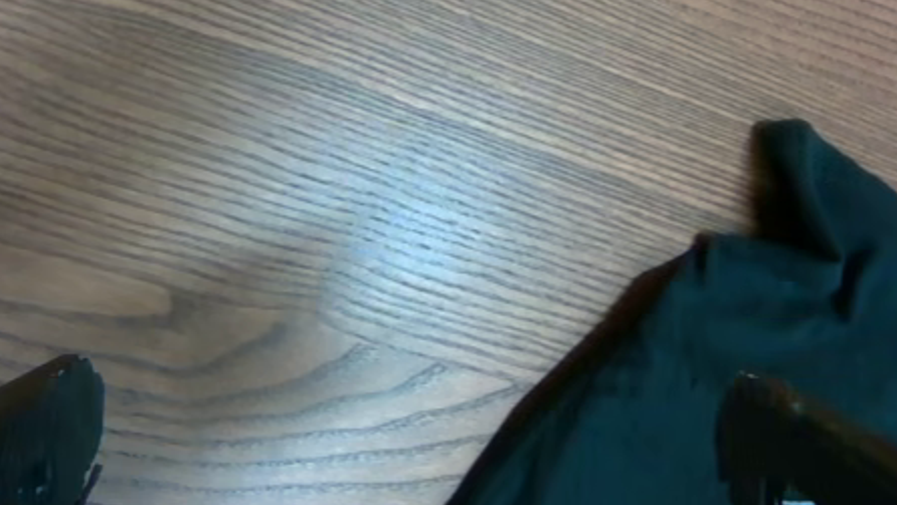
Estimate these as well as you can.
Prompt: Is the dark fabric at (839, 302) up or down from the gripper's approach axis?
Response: down

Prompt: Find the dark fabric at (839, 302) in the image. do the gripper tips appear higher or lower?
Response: Lower.

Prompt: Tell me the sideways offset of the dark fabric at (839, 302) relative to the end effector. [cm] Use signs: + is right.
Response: +18.9

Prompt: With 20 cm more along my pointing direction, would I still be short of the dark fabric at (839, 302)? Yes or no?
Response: No.

